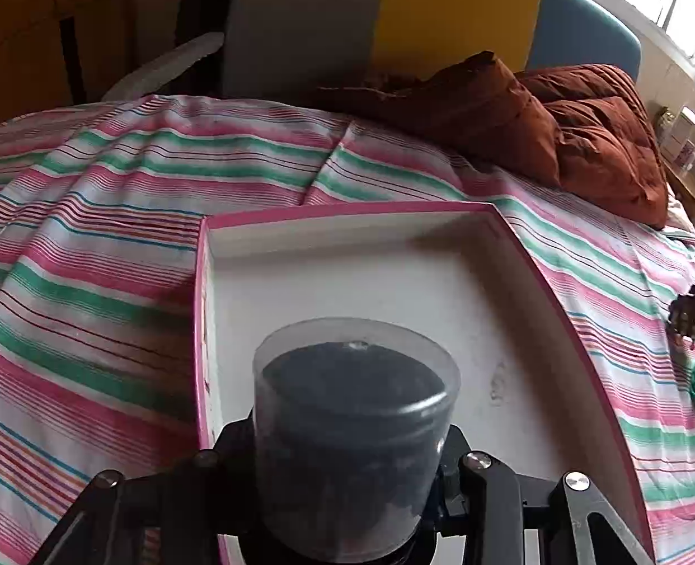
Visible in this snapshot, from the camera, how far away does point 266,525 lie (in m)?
0.068

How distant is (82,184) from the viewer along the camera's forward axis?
0.711 ft

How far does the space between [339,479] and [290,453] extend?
11 millimetres

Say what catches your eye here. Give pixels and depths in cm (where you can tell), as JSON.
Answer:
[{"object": "brown duvet", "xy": [540, 136], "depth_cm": 28.3}, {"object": "clear round jar", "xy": [355, 416]}]

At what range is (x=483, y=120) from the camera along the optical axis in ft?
0.920

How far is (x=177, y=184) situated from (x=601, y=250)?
39.2cm

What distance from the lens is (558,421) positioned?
0.153 meters

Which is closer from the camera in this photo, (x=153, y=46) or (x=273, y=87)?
(x=273, y=87)

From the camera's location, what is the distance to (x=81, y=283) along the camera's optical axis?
172 millimetres

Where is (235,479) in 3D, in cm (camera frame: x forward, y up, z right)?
(7.6, -5.2, -2.9)

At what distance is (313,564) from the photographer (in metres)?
0.063

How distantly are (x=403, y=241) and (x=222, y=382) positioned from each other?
135 millimetres

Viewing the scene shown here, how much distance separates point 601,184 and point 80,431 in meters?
0.502

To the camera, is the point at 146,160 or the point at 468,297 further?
the point at 146,160

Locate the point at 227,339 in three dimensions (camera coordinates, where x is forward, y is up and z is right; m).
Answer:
(0.161, -0.028, -0.059)

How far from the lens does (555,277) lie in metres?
0.230

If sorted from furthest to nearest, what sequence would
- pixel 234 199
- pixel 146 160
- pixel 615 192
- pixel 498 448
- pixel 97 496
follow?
pixel 615 192
pixel 146 160
pixel 234 199
pixel 498 448
pixel 97 496

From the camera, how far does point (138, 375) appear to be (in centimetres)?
14.5
